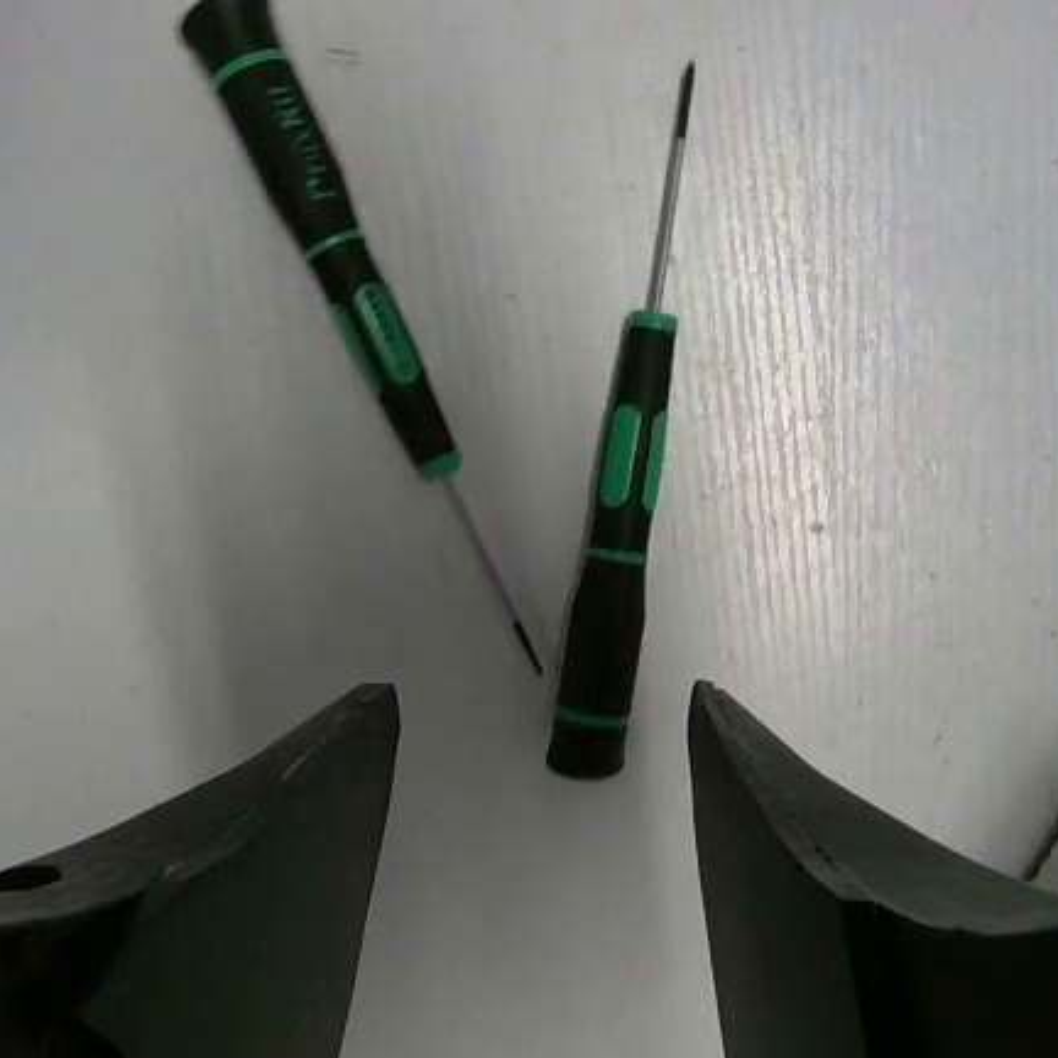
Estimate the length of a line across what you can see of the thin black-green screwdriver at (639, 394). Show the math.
Real size ≈ 14.7 cm
Opposite edges: (582, 778), (690, 64)
Size in pixels = √((690 - 582)² + (778 - 64)²) = 722 px
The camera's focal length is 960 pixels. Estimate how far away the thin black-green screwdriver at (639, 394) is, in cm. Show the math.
Distance = focal length × real size / size in pixels = 960 × 14.7 / 722 = 19.5 cm
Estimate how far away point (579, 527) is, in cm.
20.8
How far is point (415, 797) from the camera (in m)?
0.222
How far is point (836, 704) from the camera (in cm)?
21.6
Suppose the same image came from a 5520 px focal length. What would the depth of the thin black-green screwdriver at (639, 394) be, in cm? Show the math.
Distance = focal length × real size / size in pixels = 5520 × 14.7 / 722 = 112.4 cm
